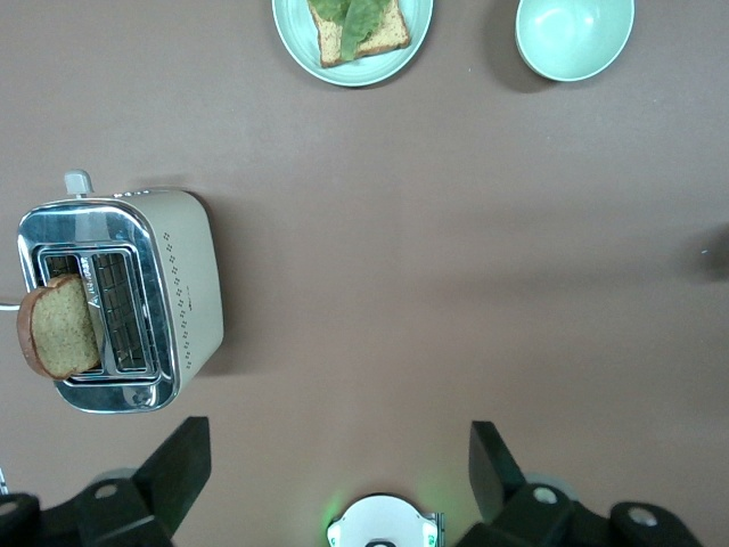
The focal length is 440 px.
[request] how far is the toaster at (x=140, y=251) in front of gripper along the direction its pointing
[reply] About 30.7 centimeters
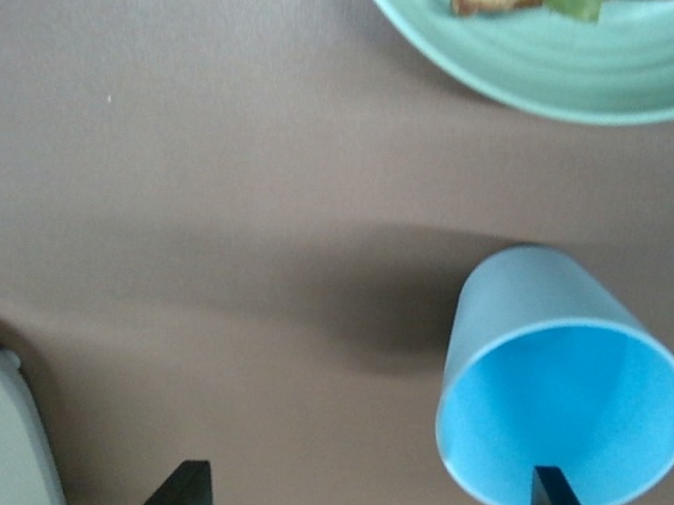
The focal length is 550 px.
[request] how far is the blue cup at (x=556, y=380) in front of gripper along the direction its pointing
[reply] About 6.8 centimeters
